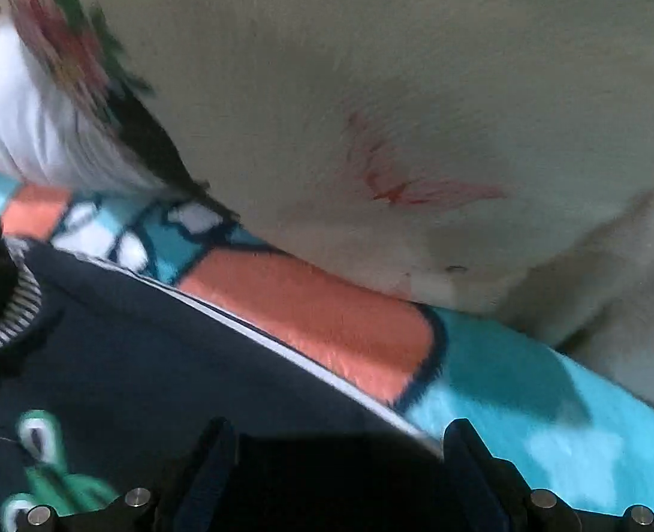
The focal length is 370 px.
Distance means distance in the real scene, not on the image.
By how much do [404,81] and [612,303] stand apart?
0.509ft

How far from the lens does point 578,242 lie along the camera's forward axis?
0.391 feet

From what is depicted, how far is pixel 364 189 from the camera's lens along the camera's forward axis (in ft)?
0.351

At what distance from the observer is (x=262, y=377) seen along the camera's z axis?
0.492 ft

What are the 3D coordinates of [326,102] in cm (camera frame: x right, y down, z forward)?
(0.0, -3.8, 7.9)

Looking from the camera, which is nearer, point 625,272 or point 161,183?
point 625,272

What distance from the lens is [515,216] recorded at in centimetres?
10.2

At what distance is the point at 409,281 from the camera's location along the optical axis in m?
0.166

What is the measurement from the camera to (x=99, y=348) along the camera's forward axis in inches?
6.27

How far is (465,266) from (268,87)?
10.5 centimetres

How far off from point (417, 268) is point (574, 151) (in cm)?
9.3

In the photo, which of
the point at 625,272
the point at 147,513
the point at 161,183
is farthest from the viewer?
the point at 161,183

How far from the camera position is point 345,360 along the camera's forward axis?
0.517 feet

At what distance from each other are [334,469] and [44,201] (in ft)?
1.100

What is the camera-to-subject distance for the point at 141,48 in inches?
2.99

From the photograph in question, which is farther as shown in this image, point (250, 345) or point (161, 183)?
point (161, 183)

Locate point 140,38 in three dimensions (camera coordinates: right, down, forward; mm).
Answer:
(-47, -60, 72)

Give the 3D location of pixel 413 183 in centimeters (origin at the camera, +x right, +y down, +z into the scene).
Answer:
(2.3, -2.3, 9.8)

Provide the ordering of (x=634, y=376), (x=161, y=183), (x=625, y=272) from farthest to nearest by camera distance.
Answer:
(x=161, y=183), (x=634, y=376), (x=625, y=272)

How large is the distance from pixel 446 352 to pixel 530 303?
56 mm

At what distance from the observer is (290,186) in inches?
4.62

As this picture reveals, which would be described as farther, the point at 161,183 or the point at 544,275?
the point at 161,183

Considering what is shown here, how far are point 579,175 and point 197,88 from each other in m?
0.100
